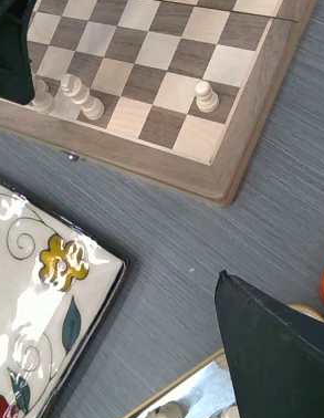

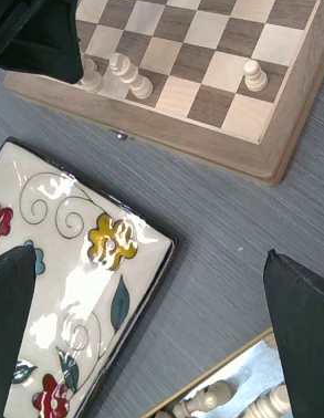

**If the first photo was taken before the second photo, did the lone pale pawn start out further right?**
no

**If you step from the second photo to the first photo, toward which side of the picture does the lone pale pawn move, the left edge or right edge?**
left edge

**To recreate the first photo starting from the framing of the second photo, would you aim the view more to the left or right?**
right

